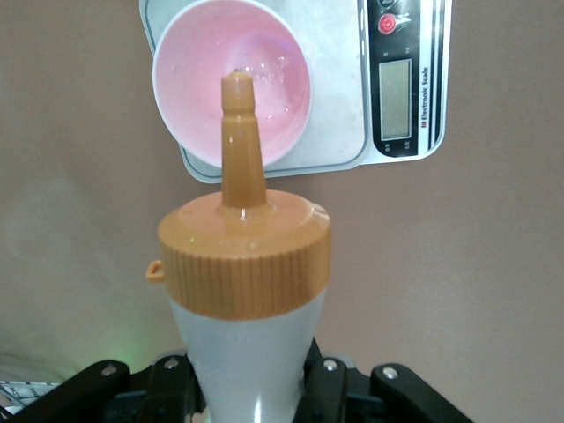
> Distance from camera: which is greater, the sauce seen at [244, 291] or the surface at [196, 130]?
surface at [196, 130]
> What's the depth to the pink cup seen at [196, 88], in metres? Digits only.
0.189
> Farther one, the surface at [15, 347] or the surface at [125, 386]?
surface at [15, 347]
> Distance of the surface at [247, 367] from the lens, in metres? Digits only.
0.098
